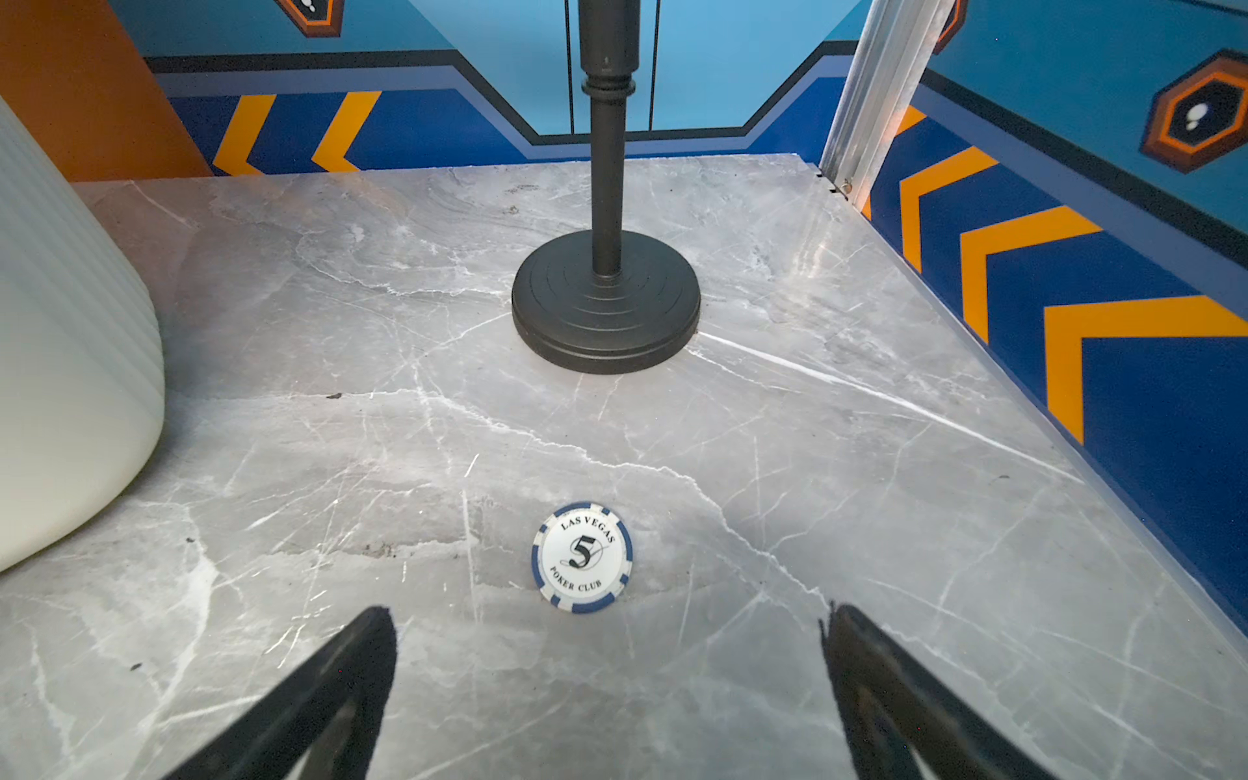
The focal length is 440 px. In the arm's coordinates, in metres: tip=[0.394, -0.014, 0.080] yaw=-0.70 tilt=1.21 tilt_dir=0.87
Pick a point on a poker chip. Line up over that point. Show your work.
Poker chip: pixel (582, 545)
Spot straight below the gripper: (604, 691)
Error right in the picture ≈ -0.008 m
Error up in the picture ≈ 0.045 m
Picture right, in the arm's axes = (cos(yaw), sin(yaw)) = (cos(-0.70), sin(-0.70)) = (0.765, -0.644)
Picture up, in the arm's axes = (-sin(yaw), cos(yaw)) = (0.644, 0.765)
Move = error right · picture right + error up · picture up = -0.008 · (0.765, -0.644) + 0.045 · (0.644, 0.765) = (0.023, 0.040) m
Goal = tip + move = (0.394, -0.014) + (0.023, 0.040) = (0.417, 0.026) m
Length of the move = √(0.023² + 0.040²) = 0.046 m
Lined up to begin with (within 0.02 m)? 0.046 ≥ 0.02, so no
